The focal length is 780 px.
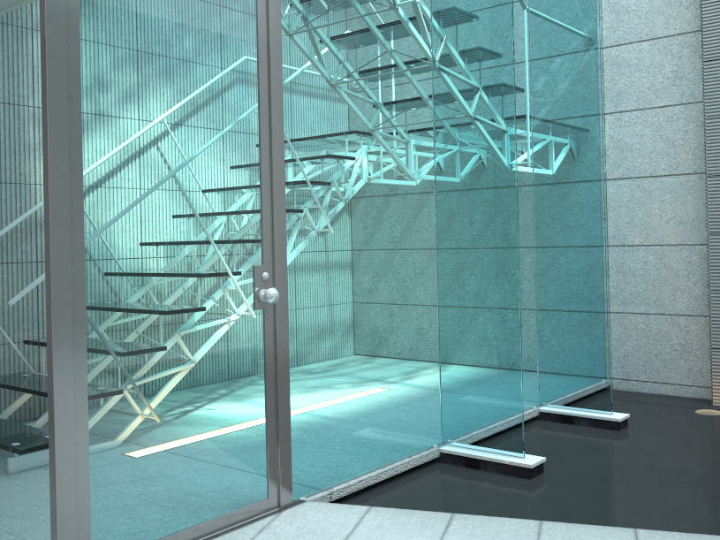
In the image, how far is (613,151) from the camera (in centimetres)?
479

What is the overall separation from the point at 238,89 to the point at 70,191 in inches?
27.5

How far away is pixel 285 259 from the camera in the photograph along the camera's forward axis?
8.57 ft

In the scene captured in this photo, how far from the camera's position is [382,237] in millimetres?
3053

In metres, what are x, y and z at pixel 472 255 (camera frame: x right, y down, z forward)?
(0.46, -0.06, 3.26)

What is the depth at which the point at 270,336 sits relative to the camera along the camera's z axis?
2570 millimetres

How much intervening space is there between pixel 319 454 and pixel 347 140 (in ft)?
3.72

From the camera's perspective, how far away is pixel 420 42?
10.7 ft

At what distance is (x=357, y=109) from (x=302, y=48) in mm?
350

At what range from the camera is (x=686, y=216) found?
4.55 meters

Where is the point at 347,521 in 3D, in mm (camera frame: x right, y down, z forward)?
(-40, 785, 2482)

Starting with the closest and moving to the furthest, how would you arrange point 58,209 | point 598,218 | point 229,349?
1. point 58,209
2. point 229,349
3. point 598,218

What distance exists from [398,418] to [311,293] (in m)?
0.73

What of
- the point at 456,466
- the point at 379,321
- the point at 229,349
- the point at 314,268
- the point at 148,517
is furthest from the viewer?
the point at 456,466

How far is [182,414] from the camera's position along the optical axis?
2.29m

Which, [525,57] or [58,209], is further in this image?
[525,57]

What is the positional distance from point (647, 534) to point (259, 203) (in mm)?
1533

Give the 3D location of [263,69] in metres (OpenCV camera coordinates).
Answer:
(-0.32, -0.66, 2.54)

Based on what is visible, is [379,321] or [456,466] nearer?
[379,321]

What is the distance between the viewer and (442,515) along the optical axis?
253 centimetres

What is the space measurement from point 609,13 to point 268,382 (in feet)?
11.3

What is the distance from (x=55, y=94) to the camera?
194cm

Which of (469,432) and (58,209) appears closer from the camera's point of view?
(58,209)
